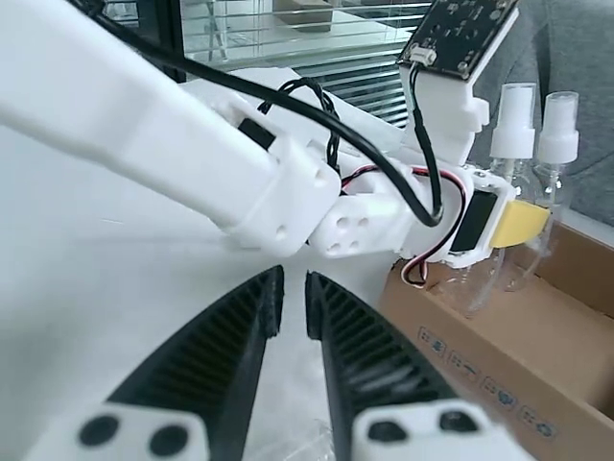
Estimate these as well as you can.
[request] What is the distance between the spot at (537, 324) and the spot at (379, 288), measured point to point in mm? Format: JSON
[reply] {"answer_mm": 116}
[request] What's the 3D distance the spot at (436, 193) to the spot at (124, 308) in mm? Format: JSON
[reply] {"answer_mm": 233}
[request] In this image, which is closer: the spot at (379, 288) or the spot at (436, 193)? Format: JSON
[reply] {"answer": "spot at (436, 193)"}
